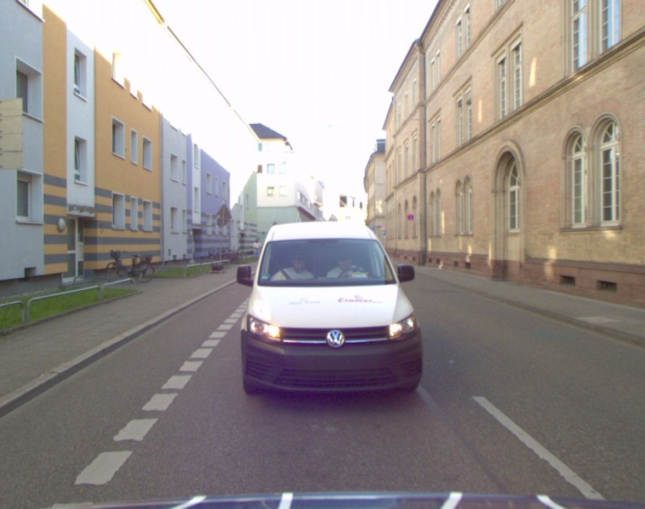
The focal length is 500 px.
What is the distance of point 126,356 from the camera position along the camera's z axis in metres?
7.33

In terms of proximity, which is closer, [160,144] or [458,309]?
[458,309]

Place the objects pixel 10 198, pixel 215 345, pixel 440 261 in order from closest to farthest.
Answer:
1. pixel 215 345
2. pixel 10 198
3. pixel 440 261

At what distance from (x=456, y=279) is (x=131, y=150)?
14.3 metres

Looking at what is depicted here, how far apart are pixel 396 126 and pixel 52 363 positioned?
3723 cm

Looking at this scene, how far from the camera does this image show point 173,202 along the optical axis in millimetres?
25198

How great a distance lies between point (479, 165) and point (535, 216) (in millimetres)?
5942

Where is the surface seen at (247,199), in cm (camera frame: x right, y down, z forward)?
(-720, -514, 4541)

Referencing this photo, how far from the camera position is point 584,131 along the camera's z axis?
13361 millimetres

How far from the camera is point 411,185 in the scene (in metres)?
34.7

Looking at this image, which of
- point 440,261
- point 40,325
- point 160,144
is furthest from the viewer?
point 440,261

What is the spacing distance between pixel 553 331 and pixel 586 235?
4.41 metres

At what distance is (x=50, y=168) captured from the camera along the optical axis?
524 inches

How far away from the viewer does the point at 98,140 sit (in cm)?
1640

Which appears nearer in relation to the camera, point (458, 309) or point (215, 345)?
point (215, 345)

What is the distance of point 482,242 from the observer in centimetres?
2139

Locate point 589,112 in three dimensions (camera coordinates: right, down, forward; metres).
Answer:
(6.70, -3.64, 13.13)

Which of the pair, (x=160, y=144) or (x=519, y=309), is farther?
(x=160, y=144)

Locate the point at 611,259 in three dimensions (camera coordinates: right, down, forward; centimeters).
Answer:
(675, 10, 1233)

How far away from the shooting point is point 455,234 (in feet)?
83.6

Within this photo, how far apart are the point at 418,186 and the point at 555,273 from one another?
1826cm

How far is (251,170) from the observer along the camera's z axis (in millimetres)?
47922

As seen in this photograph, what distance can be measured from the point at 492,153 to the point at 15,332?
58.1ft
